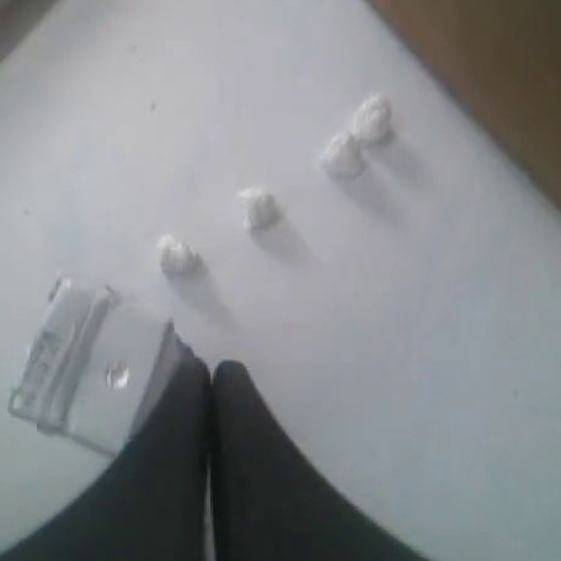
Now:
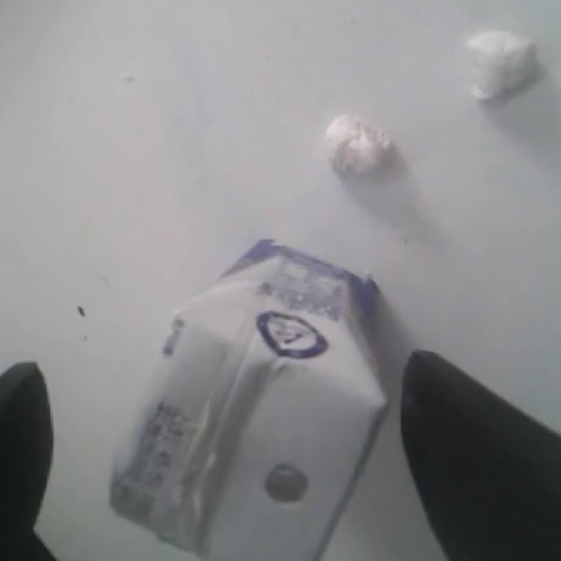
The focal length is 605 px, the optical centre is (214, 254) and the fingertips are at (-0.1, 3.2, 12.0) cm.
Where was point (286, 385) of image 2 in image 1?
[117, 314]
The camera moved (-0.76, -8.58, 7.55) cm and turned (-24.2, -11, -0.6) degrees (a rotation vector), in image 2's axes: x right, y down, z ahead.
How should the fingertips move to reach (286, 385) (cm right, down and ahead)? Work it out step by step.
In image 1: (117, 314)
Lens distortion: small
With the camera's turn undone = (117, 314) rotated by (24.2, 11, 0.6) degrees = (235, 51)
Shift in y = 51 - 385 = -334 px
Pixels from centre = 51 - 254 = -203 px
Depth = (focal length × move down - pixels from centre × move ahead) / shift = (605 × (-8.58) - (-203) × 7.55) / (-334) = (-5190.9 - (-1532.65)) / (-334) = -3658.25 / (-334) = 11.0 cm
Right of the camera = (x - centre x) × depth / focal length = (286 - 214) × 11.0 / 605 = 1.3 cm
Down from the camera = (y - centre y) × depth / focal length = (385 - 254) × 11.0 / 605 = 2.4 cm
Offset = (right, down, depth) - fingertips = (1.3, 2.4, 11.0) - (-0.1, 3.2, 12.0) = (1.4, -0.8, -1.0) cm
Would closing now pinch that exact spot? maybe
